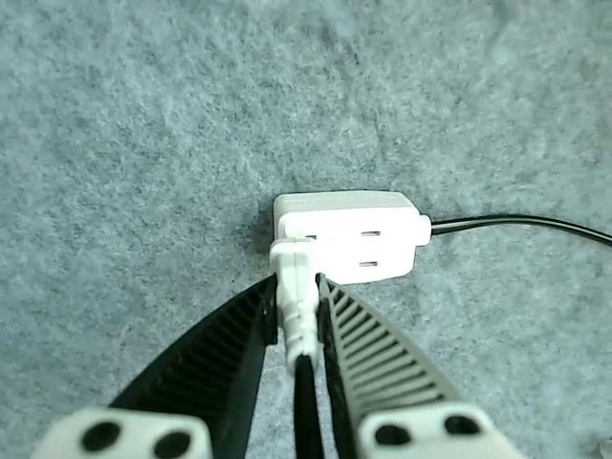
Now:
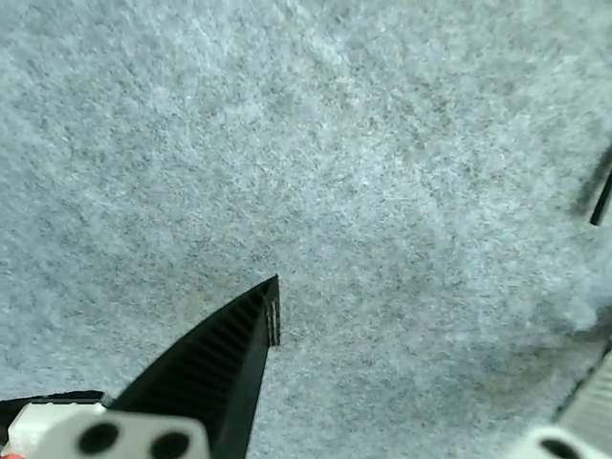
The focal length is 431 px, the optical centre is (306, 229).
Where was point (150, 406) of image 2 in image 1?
on the gripper
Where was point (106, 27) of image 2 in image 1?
out of view
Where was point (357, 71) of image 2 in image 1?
out of view
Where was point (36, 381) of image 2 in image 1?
out of view
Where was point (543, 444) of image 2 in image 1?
on the gripper
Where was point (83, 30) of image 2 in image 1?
out of view
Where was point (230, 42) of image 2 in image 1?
out of view
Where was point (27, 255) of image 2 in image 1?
out of view
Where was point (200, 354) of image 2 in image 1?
on the gripper
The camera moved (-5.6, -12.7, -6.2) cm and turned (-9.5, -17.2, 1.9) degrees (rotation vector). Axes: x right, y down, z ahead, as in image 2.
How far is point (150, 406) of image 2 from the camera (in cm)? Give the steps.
Match in image 1: it moves with the camera, so can't triangulate
Depth ≈ 8.1 cm
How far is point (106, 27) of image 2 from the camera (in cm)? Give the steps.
Match in image 1: out of view, so can't triangulate
Depth ≈ 12.6 cm
